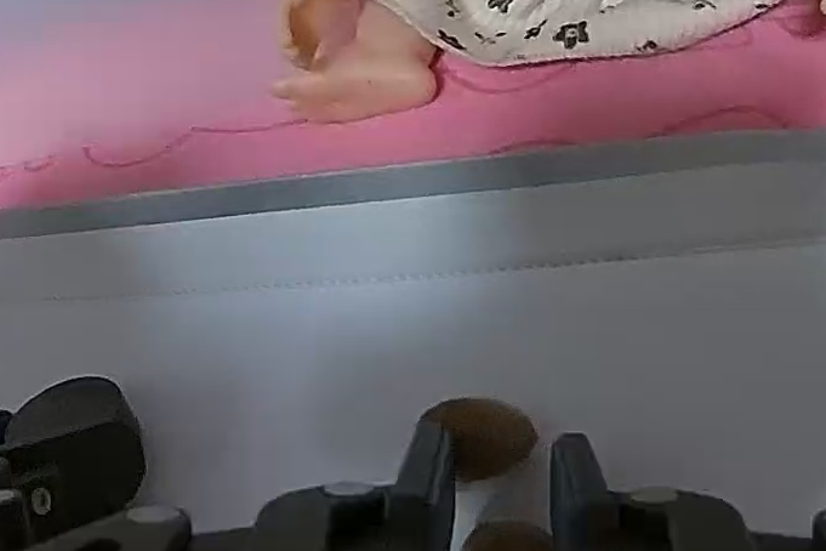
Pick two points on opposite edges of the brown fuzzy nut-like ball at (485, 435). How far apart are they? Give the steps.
Real span ≈ 1.8 cm
Edges: (464, 397), (507, 472)
Span in the image = √((507 - 464)² + (472 - 397)²) = 86 px
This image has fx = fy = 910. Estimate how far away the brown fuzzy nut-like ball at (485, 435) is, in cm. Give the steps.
Distance from the camera = focal length · real span / span in the image = 910 · 1.8 / 86 = 19.0 cm
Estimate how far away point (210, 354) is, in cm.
21.6
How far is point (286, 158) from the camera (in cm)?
27.7
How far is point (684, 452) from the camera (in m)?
0.174
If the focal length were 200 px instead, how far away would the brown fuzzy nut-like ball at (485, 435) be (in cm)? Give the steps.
Distance from the camera = focal length · real span / span in the image = 200 · 1.8 / 86 = 4.2 cm
